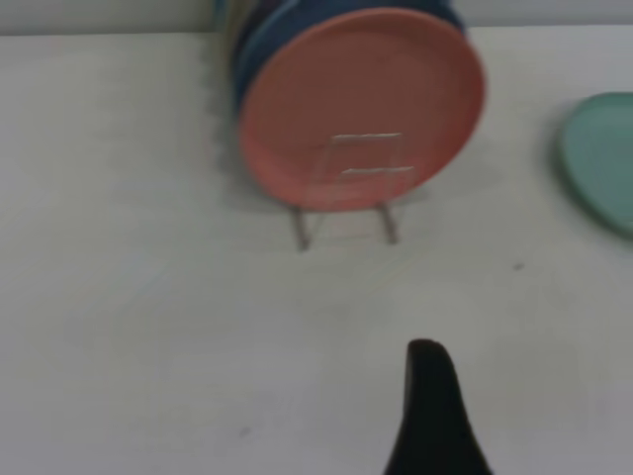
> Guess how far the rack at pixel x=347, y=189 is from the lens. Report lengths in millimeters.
525
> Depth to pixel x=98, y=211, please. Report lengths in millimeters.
515
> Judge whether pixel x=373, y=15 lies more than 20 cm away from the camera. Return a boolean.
true
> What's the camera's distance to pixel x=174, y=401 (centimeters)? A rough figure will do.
43
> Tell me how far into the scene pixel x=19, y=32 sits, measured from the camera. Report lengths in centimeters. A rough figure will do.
62
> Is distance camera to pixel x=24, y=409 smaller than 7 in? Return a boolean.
false
